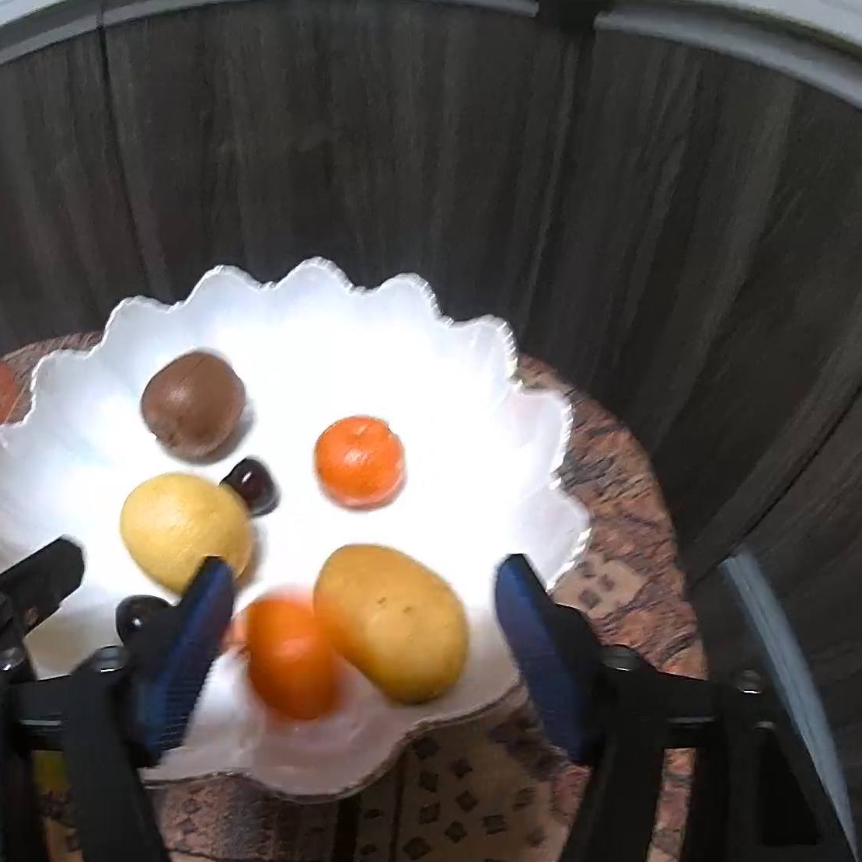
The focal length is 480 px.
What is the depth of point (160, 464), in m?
0.259
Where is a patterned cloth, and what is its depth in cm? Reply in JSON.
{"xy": [465, 825], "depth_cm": 14.0}
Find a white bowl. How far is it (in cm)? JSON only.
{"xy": [319, 351], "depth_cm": 29.2}
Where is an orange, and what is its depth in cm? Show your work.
Location: (357, 456)
Edges: (359, 416), (359, 507)
Span in the image = 507 - 416 = 91 px
True span ≈ 4.4 cm
Distance = focal length · true span / span in the image = 480 · 4.4 / 91 = 23.2 cm
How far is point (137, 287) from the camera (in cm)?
44.9
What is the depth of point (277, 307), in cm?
29.2
